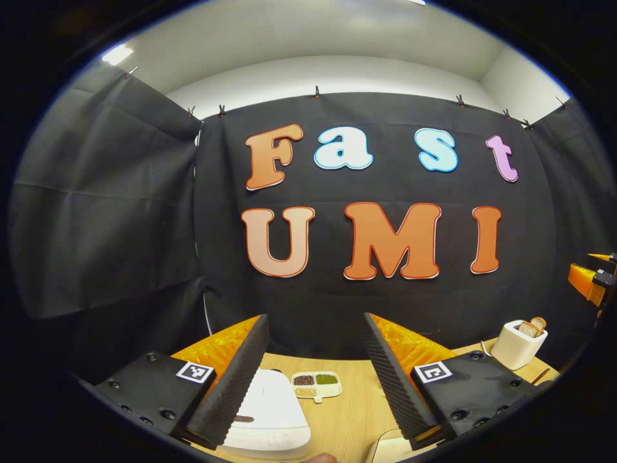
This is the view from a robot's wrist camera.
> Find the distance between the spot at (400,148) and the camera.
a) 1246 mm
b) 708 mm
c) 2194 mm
b
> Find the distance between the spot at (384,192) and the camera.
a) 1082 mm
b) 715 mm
b
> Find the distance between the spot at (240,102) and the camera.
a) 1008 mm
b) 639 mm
a
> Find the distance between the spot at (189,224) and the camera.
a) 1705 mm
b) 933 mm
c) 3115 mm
b
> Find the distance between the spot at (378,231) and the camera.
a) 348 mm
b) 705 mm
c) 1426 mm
b
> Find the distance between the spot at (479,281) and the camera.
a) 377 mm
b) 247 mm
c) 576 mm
c
